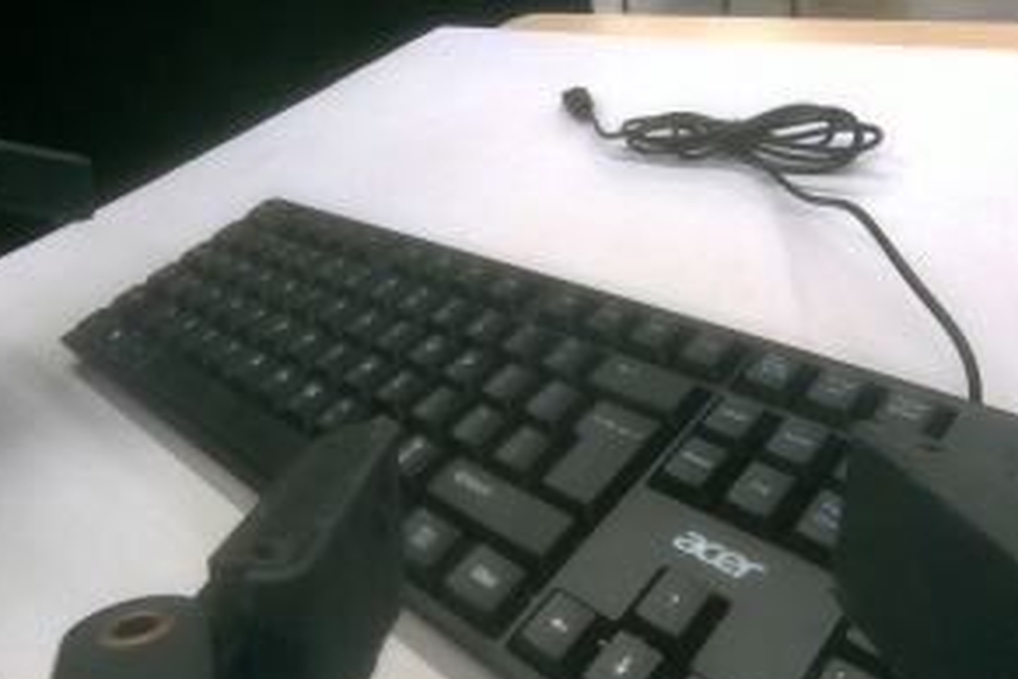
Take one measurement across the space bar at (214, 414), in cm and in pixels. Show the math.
Real size ≈ 2.1 cm
Endpoints: (197, 442), (230, 392)
Size in the image = sqrt((230 - 197)^2 + (442 - 392)^2) = 60 px
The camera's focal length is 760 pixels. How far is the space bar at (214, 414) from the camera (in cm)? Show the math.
Distance from the camera = focal length * real size / size in the image = 760 * 2.1 / 60 = 26.6 cm
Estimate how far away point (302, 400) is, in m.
0.261
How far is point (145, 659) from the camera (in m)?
0.062
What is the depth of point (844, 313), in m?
0.264
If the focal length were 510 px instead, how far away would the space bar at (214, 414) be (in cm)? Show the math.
Distance from the camera = focal length * real size / size in the image = 510 * 2.1 / 60 = 17.9 cm
